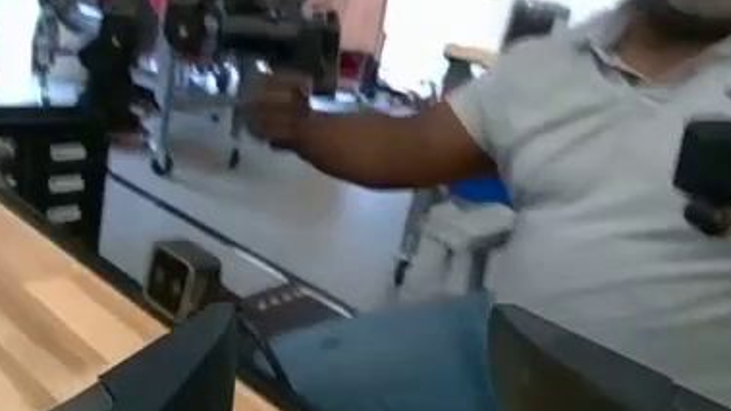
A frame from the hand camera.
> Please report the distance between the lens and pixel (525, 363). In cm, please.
In camera coordinates, pixel (525, 363) has a depth of 9.2 cm.
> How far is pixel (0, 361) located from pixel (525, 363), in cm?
Pixel (0, 361) and pixel (525, 363) sit about 33.6 cm from each other.
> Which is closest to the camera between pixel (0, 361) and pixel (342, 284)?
From the camera's viewpoint, the closer of pixel (0, 361) and pixel (342, 284) is pixel (0, 361).
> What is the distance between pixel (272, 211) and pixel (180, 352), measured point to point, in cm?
A string stretched from pixel (272, 211) to pixel (180, 352) would measure 277.2 cm.
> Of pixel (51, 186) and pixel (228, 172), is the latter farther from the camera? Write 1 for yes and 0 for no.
1
